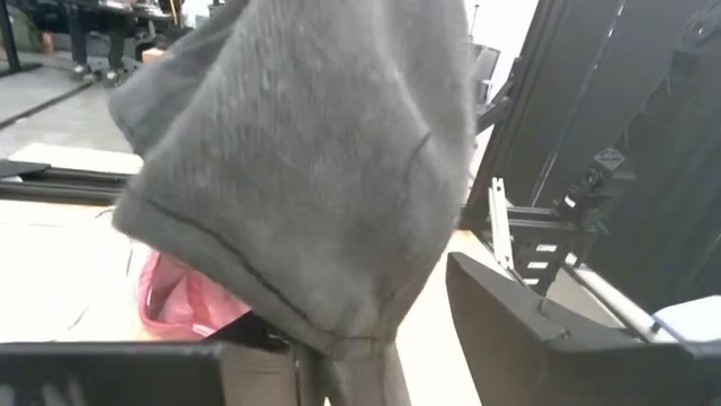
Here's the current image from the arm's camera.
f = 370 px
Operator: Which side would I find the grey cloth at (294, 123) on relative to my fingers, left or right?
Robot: left
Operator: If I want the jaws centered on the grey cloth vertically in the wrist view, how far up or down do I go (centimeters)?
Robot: 4.7 centimetres up
